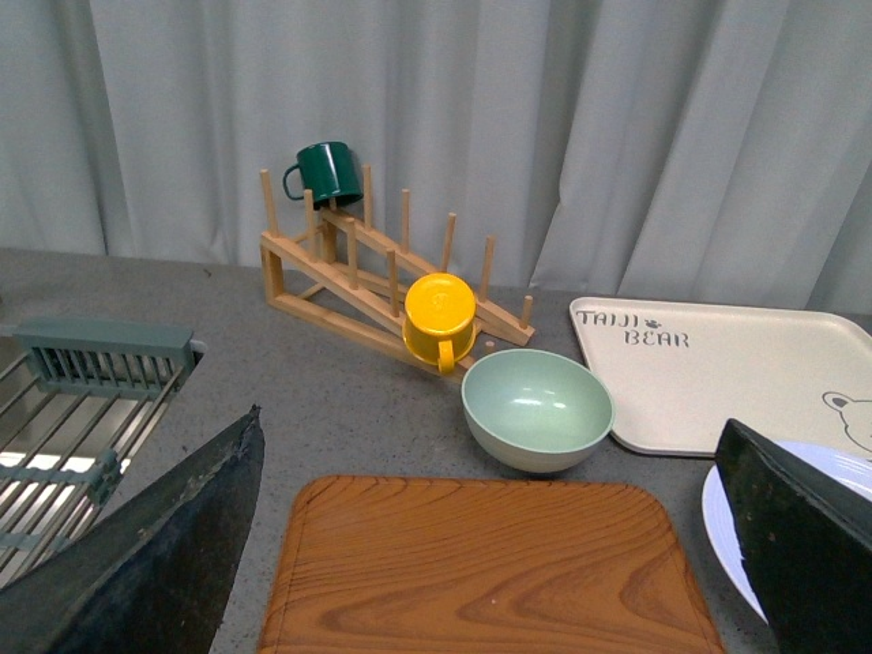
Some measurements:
In the camera on the hand, the wooden board seen at (x=477, y=574) is how much up or down from the gripper center line?
Answer: Down: 0.278m
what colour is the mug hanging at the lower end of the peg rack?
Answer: yellow
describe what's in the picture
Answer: A gripper's two dark fingers reach over a grey surface with a peg rack holding two mugs, a bowl, two trays, a plate and part of a dish rack, with a curtain behind.
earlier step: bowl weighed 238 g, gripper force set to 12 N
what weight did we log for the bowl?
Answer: 238 g
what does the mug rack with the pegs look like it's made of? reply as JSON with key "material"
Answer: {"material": "wood"}
